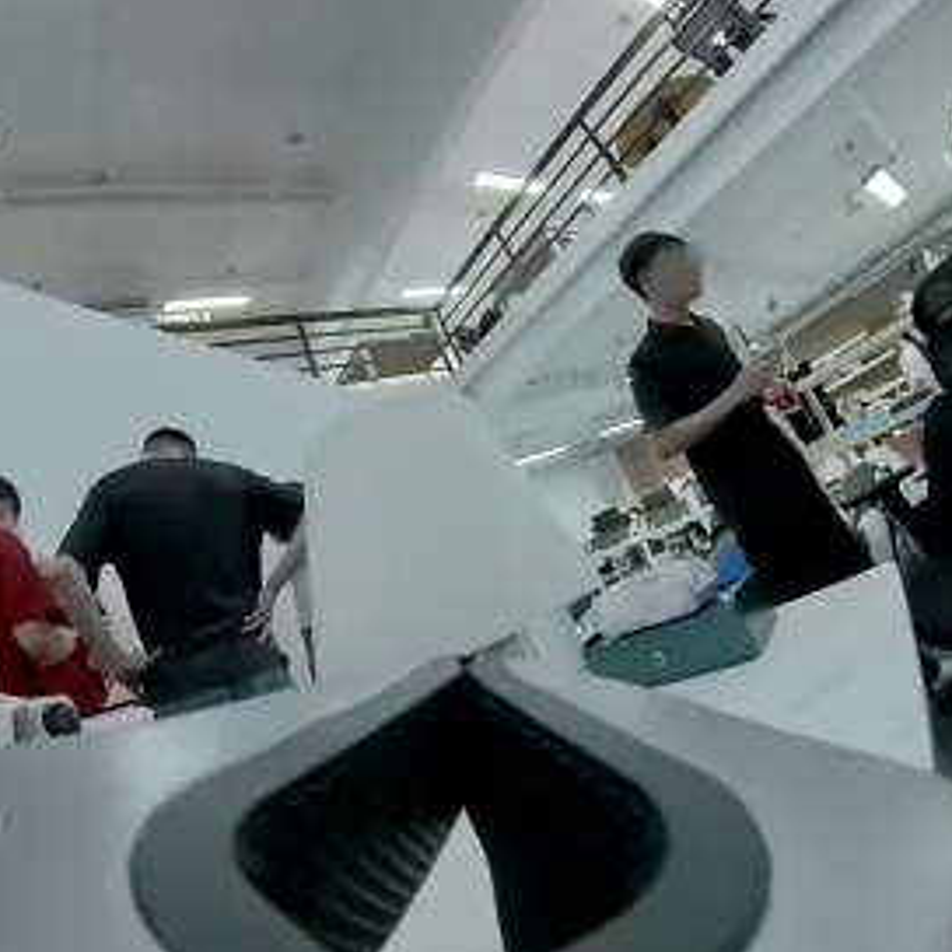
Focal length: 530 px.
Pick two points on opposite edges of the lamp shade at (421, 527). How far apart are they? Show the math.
Real size ~ 16.2 cm
Edge pixels: (310, 536), (558, 518)
Size in the image = sqrt((558 - 310)**2 + (536 - 518)**2) = 249 px
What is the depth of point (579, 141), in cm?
379.1
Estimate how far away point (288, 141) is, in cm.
461.5
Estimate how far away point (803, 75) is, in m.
2.29
